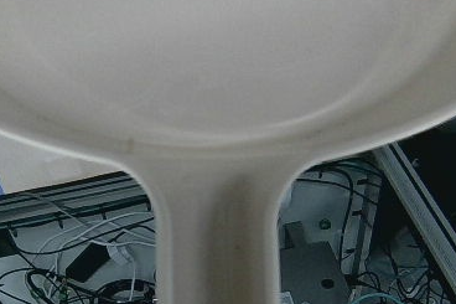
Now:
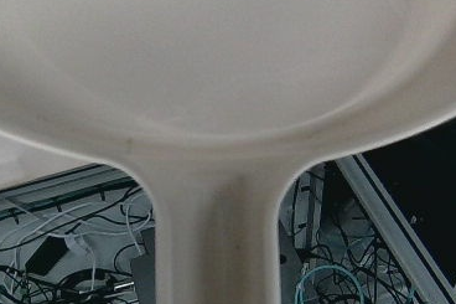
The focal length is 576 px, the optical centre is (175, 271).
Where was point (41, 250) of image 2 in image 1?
[82, 256]
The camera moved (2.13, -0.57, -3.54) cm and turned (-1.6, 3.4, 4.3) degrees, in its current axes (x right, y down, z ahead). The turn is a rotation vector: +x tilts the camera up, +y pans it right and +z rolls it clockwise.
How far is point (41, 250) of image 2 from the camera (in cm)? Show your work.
Same point in image 1: (82, 256)
Lens distortion: small
With the camera's turn undone = (82, 256) rotated by (1.6, -3.4, -4.3) degrees = (45, 248)
Shift in x = 45 - 41 = 4 px, too small to triangulate
Depth ≈ 161.9 cm
